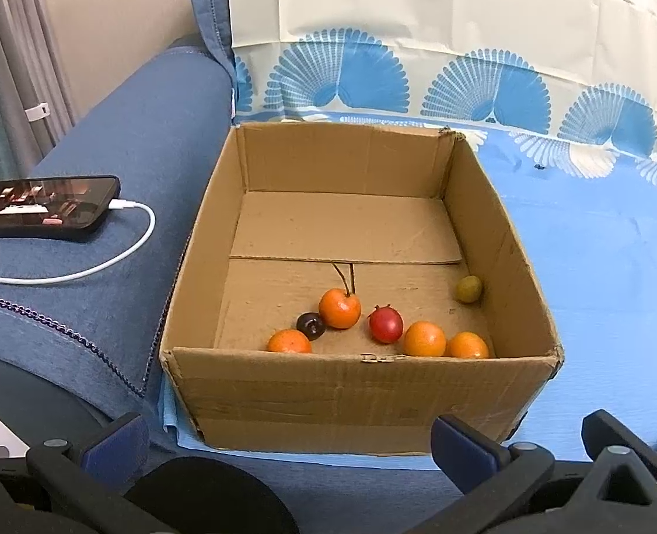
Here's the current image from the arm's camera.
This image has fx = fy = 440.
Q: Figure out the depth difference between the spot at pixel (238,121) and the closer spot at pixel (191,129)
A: 236 millimetres.
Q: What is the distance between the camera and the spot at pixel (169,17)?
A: 820 millimetres.
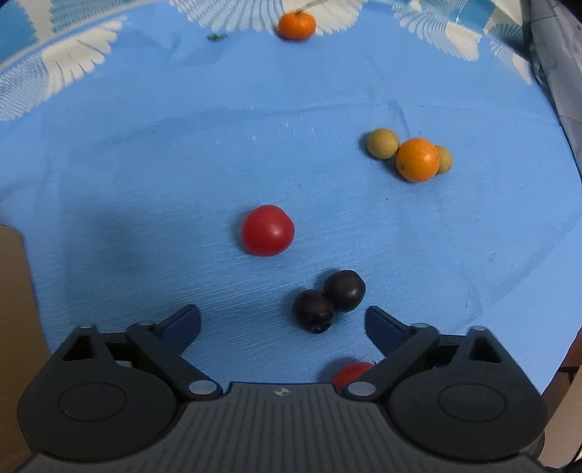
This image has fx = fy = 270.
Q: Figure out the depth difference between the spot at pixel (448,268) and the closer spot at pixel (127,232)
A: 32 millimetres.
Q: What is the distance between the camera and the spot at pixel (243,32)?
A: 213 millimetres.
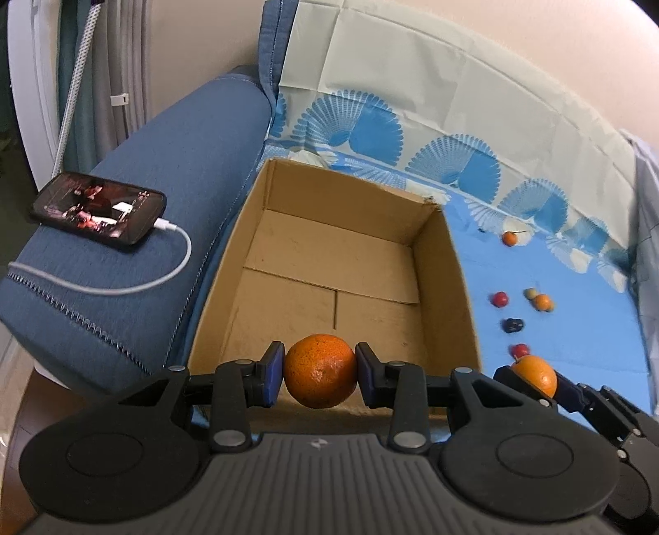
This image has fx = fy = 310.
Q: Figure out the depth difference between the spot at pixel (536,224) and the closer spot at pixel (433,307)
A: 350 millimetres.
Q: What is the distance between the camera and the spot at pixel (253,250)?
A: 436 millimetres.
